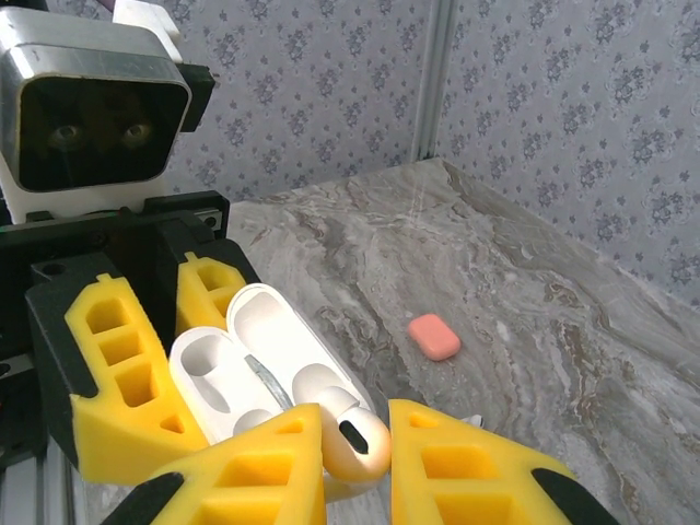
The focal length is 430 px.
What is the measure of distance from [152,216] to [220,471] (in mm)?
116

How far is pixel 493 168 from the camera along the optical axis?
819 millimetres

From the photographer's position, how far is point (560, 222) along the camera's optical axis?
28.45 inches

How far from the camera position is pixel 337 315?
0.525 meters

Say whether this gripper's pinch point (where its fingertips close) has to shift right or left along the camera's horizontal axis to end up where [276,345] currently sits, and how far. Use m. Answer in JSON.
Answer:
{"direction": "left", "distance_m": 0.024}

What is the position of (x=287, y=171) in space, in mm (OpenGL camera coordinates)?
(-125, 178, -828)

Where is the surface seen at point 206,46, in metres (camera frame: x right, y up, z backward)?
(-0.218, 0.325, -0.636)

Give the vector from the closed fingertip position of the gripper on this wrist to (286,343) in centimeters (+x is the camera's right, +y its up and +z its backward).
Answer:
(-2.0, 1.2, -3.3)

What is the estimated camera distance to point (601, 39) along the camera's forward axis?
0.589m

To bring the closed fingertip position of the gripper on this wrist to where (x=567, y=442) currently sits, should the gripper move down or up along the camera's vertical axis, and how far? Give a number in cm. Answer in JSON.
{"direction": "down", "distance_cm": 13.5}

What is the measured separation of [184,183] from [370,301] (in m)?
0.409

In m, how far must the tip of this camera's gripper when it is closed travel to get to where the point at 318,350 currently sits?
0.031

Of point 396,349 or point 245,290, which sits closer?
point 245,290

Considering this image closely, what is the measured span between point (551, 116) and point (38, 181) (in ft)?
2.399

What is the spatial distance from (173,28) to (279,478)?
14.4 cm

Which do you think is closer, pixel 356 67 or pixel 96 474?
pixel 96 474

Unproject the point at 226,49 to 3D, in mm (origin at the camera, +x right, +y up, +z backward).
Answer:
(-192, 329, -654)

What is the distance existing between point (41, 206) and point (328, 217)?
1.873 ft

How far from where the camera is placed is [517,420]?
0.418m

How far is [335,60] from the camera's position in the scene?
0.755 m

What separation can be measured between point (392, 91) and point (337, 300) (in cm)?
50.6

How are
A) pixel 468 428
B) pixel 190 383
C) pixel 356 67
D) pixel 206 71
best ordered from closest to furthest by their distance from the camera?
pixel 468 428
pixel 190 383
pixel 206 71
pixel 356 67

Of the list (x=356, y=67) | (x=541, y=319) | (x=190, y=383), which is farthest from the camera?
(x=356, y=67)

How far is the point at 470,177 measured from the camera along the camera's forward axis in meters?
0.845

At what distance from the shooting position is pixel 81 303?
0.396ft

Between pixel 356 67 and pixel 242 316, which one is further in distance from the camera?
pixel 356 67

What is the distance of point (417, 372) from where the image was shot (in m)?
0.461
